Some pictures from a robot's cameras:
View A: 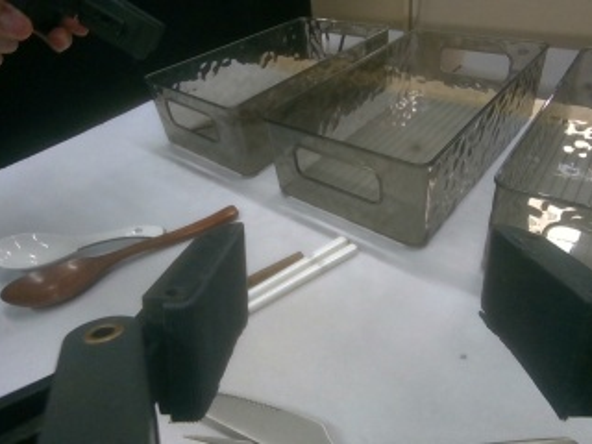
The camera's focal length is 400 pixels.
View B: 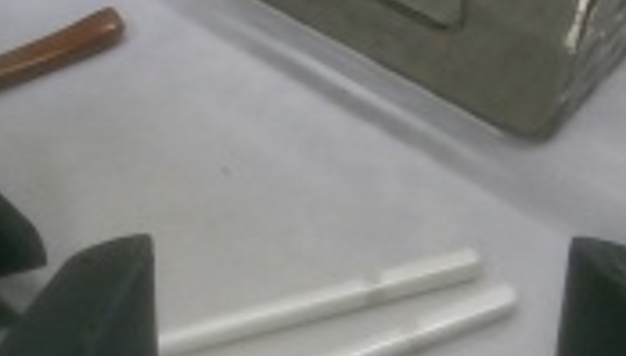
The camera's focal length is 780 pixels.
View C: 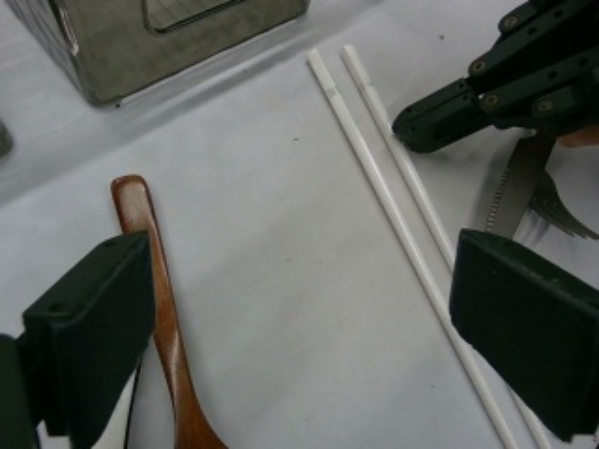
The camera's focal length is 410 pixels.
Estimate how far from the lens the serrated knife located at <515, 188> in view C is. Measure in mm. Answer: 219 millimeters
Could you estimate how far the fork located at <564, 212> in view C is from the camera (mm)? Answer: 225 millimeters
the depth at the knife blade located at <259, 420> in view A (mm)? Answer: 213 millimeters
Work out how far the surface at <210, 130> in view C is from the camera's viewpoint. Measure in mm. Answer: 206 millimeters
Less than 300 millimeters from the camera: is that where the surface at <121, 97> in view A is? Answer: no
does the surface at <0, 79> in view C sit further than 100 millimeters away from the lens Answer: yes
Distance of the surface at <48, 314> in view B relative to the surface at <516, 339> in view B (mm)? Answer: 164 millimeters
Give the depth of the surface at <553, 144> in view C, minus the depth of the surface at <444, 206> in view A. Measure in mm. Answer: -58 millimeters
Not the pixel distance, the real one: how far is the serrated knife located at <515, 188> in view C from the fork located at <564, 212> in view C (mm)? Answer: 32 millimeters
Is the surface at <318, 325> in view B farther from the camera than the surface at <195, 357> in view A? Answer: yes
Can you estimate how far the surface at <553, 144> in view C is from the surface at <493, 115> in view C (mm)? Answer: 80 millimeters
